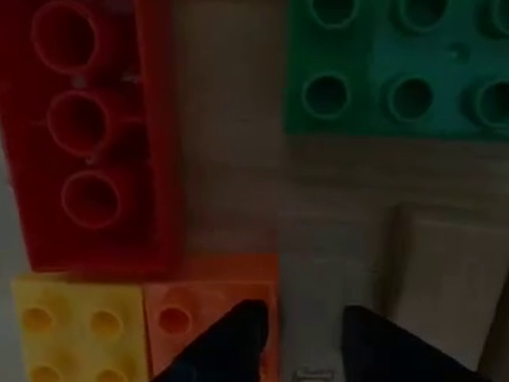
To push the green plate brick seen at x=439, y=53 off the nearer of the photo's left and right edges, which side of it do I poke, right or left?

Left

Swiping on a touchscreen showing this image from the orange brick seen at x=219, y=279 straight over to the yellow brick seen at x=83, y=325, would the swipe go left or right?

Left

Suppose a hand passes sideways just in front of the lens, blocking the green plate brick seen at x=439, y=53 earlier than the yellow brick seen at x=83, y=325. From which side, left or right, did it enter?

Right

